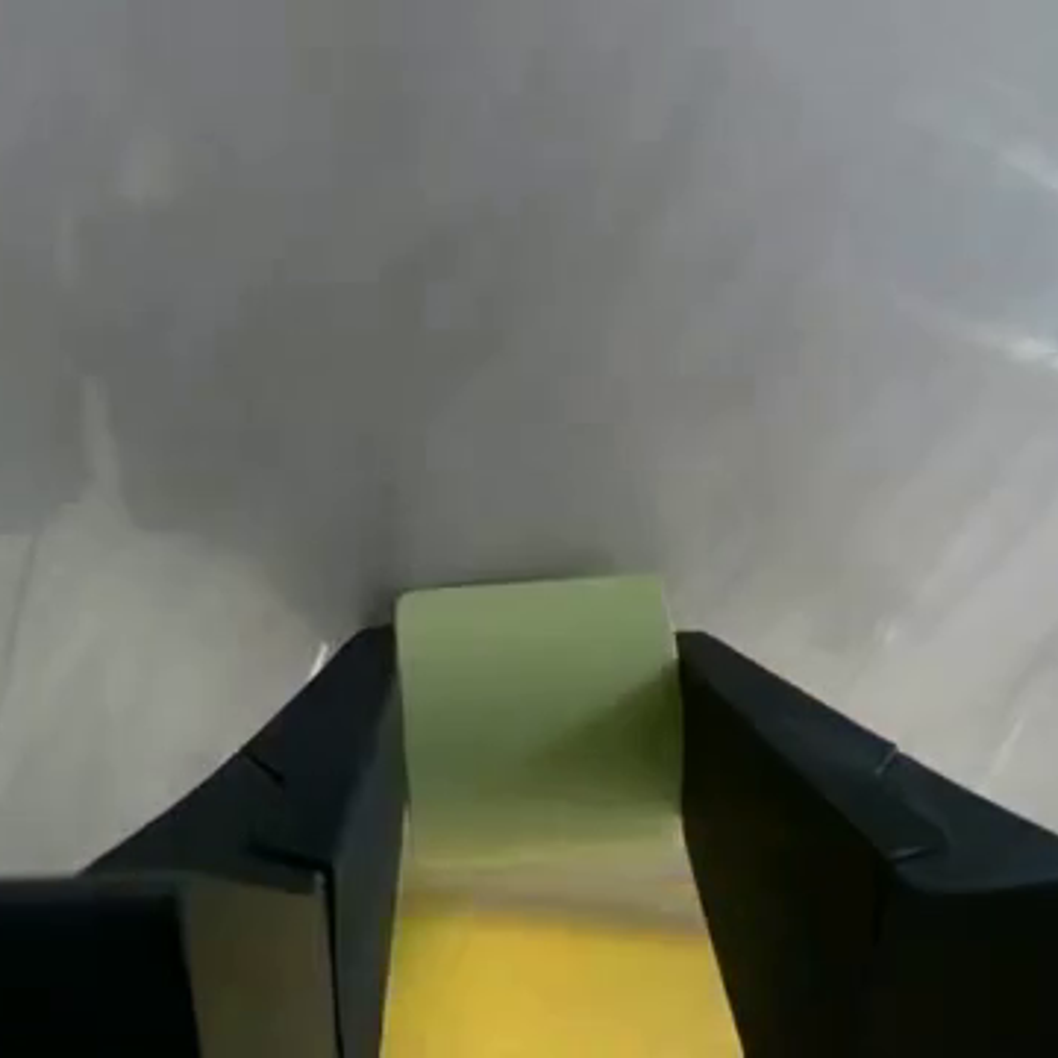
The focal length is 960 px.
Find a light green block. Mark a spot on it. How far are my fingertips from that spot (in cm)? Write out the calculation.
Where the fingertips would meet: pixel (560, 685), depth ≈ 10.9 cm
Light green block: pixel (533, 692), depth ≈ 9.4 cm
Forward = object depth − fingertip depth = 9.4 − 10.9 = -1.5 cm
Right of the fingertips ≈ -0.4 cm
Down from the fingertips ≈ -0.2 cm
Distance = √(forward² + right² + down²) = √((-1.5)² + (-0.4)² + (-0.2)²) = 1.6 cm
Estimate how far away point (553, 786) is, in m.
0.094
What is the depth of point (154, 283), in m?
0.083
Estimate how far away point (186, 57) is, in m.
0.076
